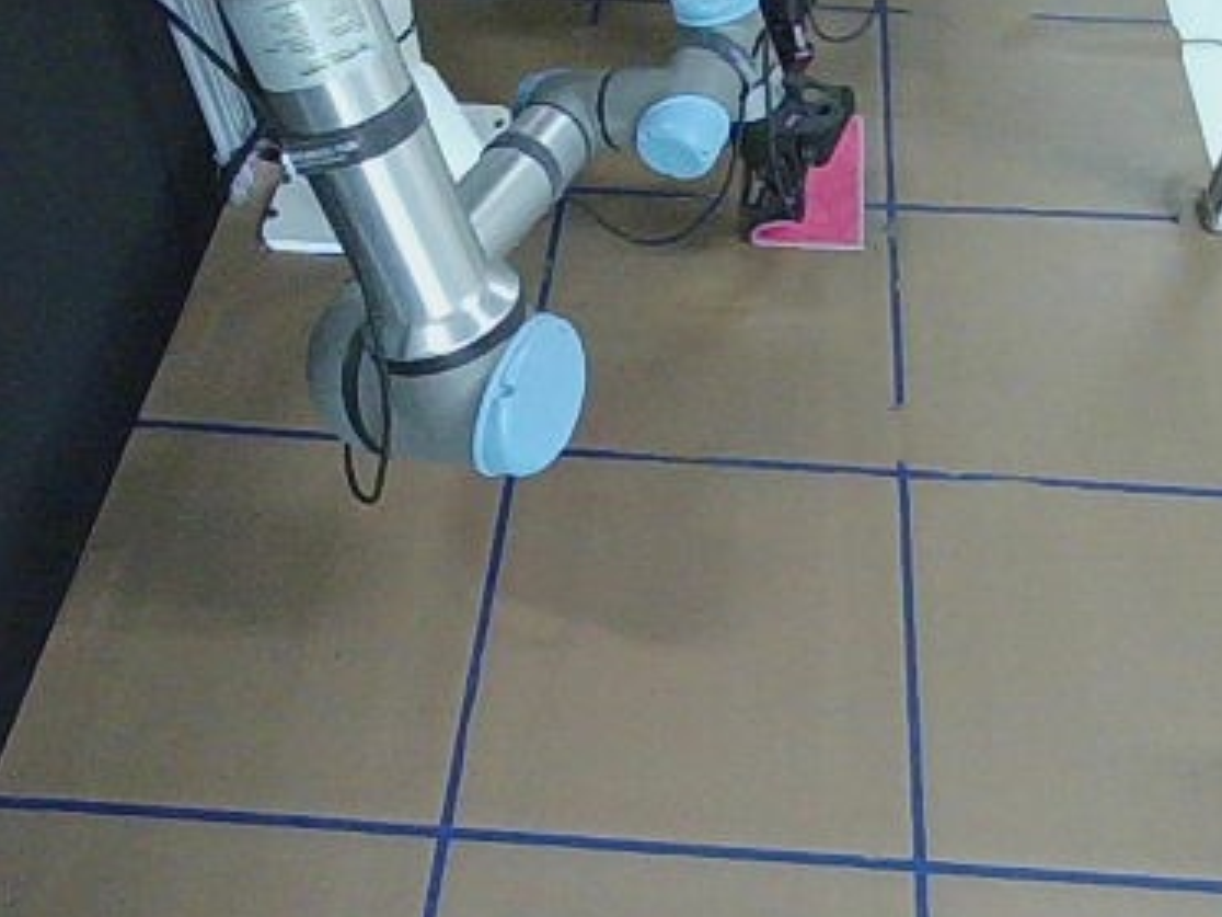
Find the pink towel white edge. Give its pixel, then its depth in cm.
(836, 218), 144.6 cm
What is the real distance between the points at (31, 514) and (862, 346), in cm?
89.7
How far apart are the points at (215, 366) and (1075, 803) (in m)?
0.97
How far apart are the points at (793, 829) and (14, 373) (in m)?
0.86
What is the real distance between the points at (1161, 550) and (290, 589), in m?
0.84
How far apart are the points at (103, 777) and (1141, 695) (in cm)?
92.1
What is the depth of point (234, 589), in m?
1.16
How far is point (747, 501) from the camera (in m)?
1.22
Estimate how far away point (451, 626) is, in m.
1.14
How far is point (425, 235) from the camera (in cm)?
76.6
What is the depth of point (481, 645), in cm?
112.6
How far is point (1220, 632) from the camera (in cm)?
113.4
